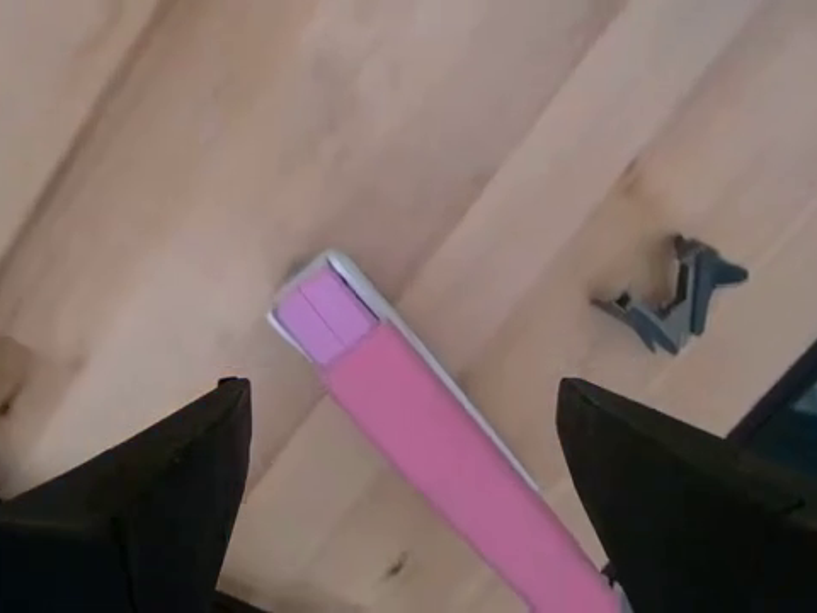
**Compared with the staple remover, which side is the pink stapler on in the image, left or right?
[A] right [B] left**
[B] left

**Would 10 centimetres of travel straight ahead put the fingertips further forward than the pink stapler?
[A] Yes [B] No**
[A] Yes

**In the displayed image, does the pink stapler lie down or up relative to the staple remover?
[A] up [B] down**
[B] down

